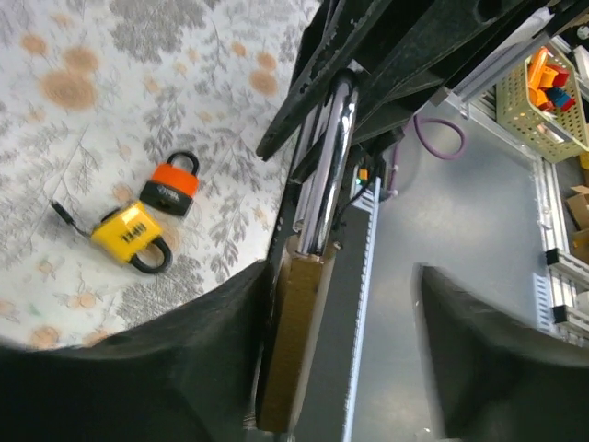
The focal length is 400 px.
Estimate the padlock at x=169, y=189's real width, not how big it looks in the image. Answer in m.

roughly 0.042 metres

